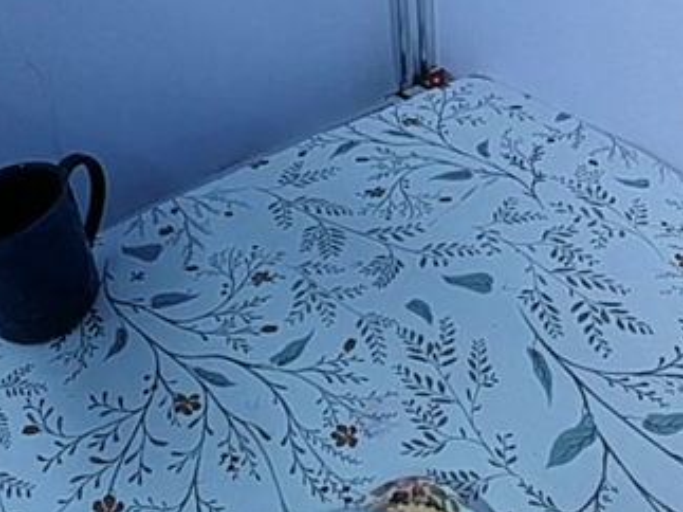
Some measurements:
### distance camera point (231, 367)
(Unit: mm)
Relative to the camera, point (231, 367) sits at a depth of 399 millimeters.

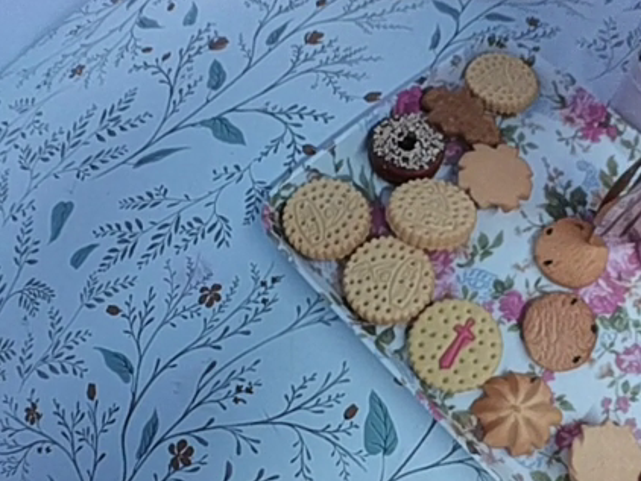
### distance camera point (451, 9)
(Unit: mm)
Relative to the camera, point (451, 9) sits at a depth of 360 millimeters.

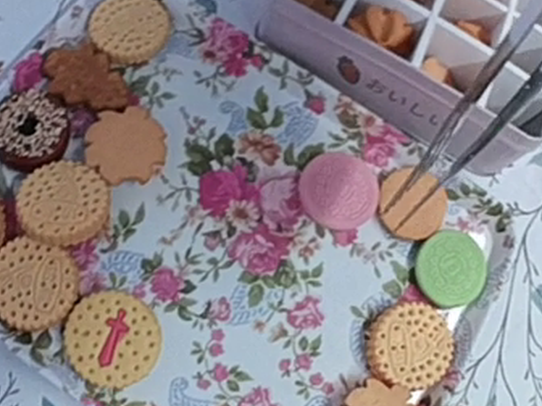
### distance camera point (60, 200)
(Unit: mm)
Relative to the camera, point (60, 200) sits at a depth of 257 millimeters.

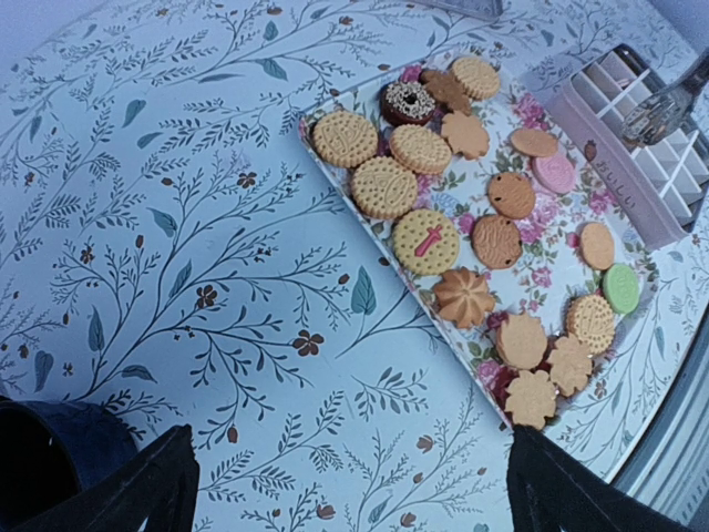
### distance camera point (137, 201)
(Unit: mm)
Relative to the camera, point (137, 201) sits at a depth of 256 millimeters.

